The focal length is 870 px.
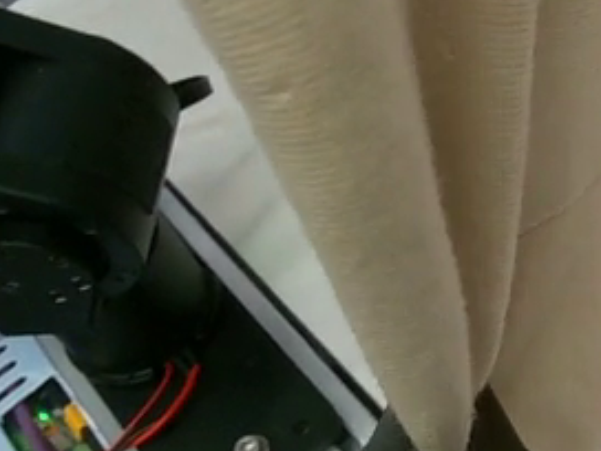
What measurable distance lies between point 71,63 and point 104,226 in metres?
0.056

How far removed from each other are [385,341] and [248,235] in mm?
326

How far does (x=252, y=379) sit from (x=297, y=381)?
0.019 meters

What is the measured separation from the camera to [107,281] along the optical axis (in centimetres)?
30.0

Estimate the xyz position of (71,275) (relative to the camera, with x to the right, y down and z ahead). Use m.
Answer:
(-0.070, 0.016, 0.287)

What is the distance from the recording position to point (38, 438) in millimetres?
387

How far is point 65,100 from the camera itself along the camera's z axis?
0.940ft

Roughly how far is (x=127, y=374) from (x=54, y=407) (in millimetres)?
42

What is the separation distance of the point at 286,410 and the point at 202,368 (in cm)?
4.5

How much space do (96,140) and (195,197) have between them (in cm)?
15.8

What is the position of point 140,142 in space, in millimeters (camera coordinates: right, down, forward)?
(-50, -26, 296)

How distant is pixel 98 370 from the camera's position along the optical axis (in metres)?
0.375

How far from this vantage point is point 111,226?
27.8 cm

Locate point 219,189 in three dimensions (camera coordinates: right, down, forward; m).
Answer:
(-0.038, -0.017, 0.439)

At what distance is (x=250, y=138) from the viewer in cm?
45.4

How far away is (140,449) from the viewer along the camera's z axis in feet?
1.192

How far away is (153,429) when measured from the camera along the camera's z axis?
363 millimetres

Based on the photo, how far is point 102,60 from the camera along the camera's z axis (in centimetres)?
29.9
